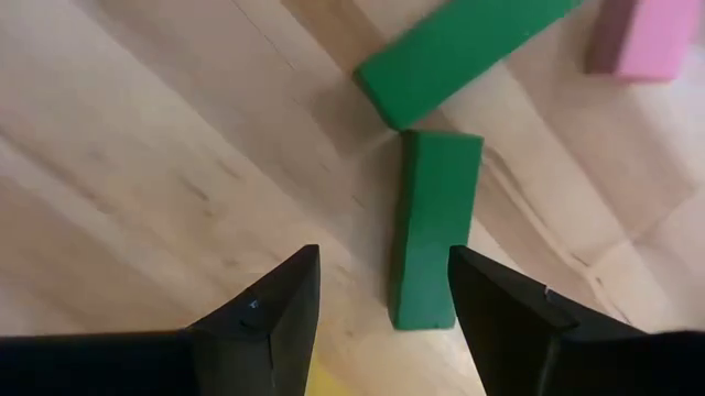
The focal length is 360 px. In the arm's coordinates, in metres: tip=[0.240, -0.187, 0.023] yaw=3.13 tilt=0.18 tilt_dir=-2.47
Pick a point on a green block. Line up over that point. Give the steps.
Green block: pixel (427, 224)
Where the gripper would land: (373, 221)
Offset right in the image ≈ 0.019 m
Offset up in the image ≈ 0.002 m
Image right, in the arm's axes = (cos(yaw), sin(yaw)) = (cos(3.13), sin(3.13)) = (-1.000, 0.012)
Image up, in the arm's axes = (-sin(yaw), cos(yaw)) = (-0.012, -1.000)
Move = offset right · image right + offset up · image up = 0.019 · (-1.000, 0.012) + 0.002 · (-0.012, -1.000) = (-0.019, -0.002) m
New position = tip + move = (0.240, -0.187) + (-0.019, -0.002) = (0.221, -0.189) m
Distance to move = √((-0.019)² + (-0.002)²) = 0.019 m
Lined up before moving (within 0.02 m)? 0.019 < 0.02, so yes
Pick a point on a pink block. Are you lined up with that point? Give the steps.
Pink block: pixel (651, 40)
Where the gripper would land: (373, 221)
Offset right in the image ≈ 0.105 m
Offset up in the image ≈ 0.071 m
Image right, in the arm's axes = (cos(yaw), sin(yaw)) = (cos(3.13), sin(3.13)) = (-1.000, 0.012)
Image up, in the arm's axes = (-sin(yaw), cos(yaw)) = (-0.012, -1.000)
Move = offset right · image right + offset up · image up = 0.105 · (-1.000, 0.012) + 0.071 · (-0.012, -1.000) = (-0.106, -0.070) m
New position = tip + move = (0.240, -0.187) + (-0.106, -0.070) = (0.134, -0.257) m
Distance to move = √((-0.106)² + (-0.070)²) = 0.127 m
Lined up (within 0.02 m)? 0.127 ≥ 0.02, so no
